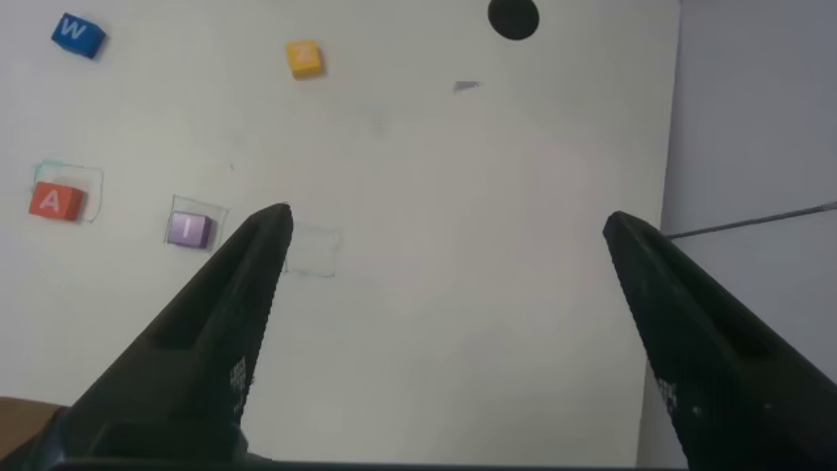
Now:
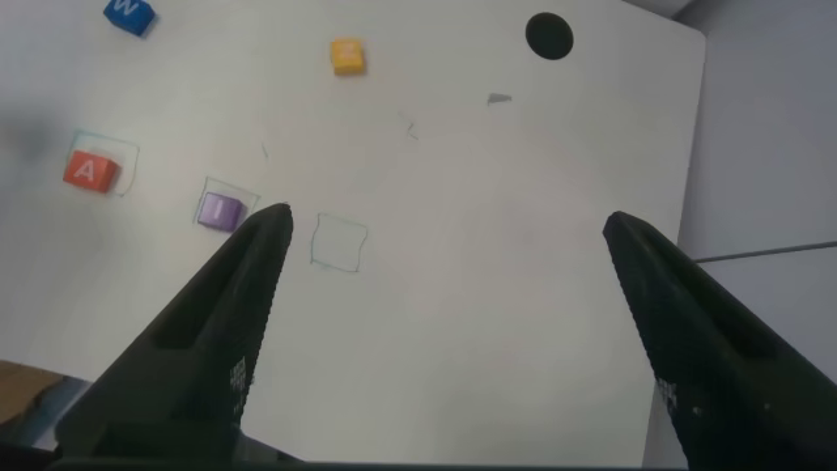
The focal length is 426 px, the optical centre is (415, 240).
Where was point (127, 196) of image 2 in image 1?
[96, 222]
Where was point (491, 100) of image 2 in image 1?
[457, 87]
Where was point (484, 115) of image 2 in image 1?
[452, 105]
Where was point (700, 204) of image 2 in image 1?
[683, 176]
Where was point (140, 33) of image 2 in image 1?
[92, 55]
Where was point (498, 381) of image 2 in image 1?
[486, 374]
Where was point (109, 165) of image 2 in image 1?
[74, 193]
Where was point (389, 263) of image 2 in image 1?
[365, 266]
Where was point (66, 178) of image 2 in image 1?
[31, 210]
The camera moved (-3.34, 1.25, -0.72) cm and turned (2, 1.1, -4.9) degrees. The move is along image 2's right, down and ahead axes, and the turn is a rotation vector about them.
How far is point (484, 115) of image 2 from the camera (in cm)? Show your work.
In image 1: (452, 105)
Lens distortion: small
Corrected for the turn = (452, 105) rotated by (-2, -1.1, 4.9) degrees = (454, 125)
Shift in x = 454 - 484 = -30 px
Pixels from centre = 454 - 415 = 39 px
Depth = (focal length · move right - pixels from centre · move ahead) / shift = (426 · (-3.34) - 39 · (-0.72)) / (-30) = (-1422.84 - (-28.08)) / (-30) = -1394.76 / (-30) = 46.5 cm
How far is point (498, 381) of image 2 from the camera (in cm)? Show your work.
In image 1: (486, 374)
Lens distortion: small
Corrected for the turn = (486, 374) rotated by (-2, -1.1, 4.9) degrees = (466, 395)
Shift in x = 466 - 498 = -32 px
Pixels from centre = 466 - 415 = 51 px
Depth = (focal length · move right - pixels from centre · move ahead) / shift = (426 · (-3.34) - 51 · (-0.72)) / (-32) = (-1422.84 - (-36.72)) / (-32) = -1386.12 / (-32) = 43.3 cm
